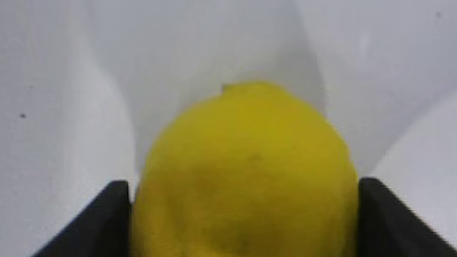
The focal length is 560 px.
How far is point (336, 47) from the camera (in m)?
0.13
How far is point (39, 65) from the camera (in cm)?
13.3
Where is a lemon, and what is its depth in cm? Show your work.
Pixel: (241, 236)
Opposite edges: (131, 239), (355, 239)
Span in the image = 355 - 131 = 224 px
Actual span ≈ 4.3 cm
Distance = focal length * actual span / span in the image = 560 * 4.3 / 224 = 10.8 cm
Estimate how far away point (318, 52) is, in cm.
13.1
